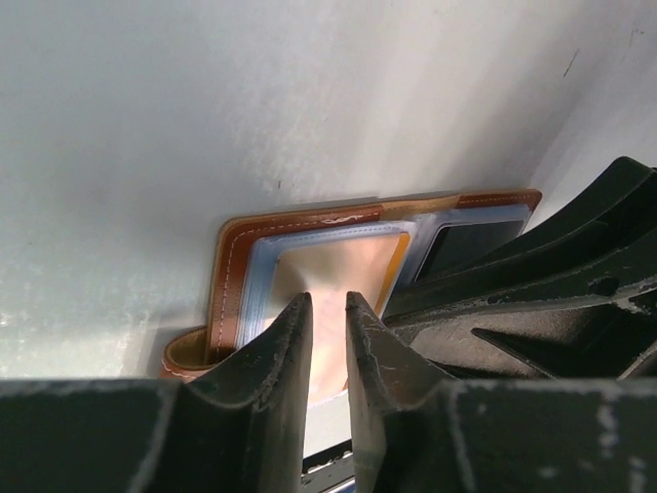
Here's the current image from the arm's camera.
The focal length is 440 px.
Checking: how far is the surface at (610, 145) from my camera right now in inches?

9.3 inches

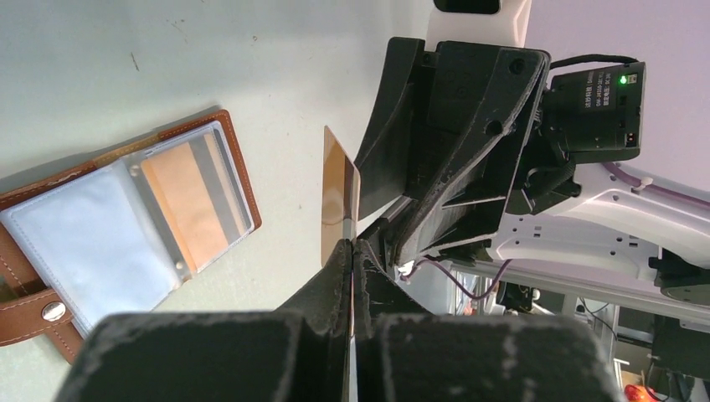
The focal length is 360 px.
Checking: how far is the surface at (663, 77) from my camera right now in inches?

23.6 inches

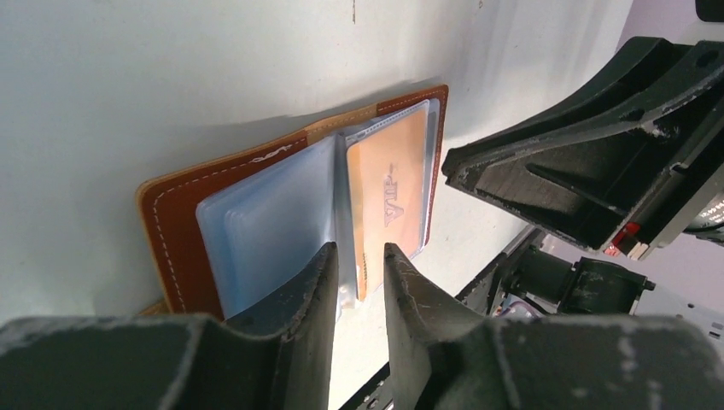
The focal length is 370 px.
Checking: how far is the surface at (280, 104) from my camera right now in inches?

4.8 inches

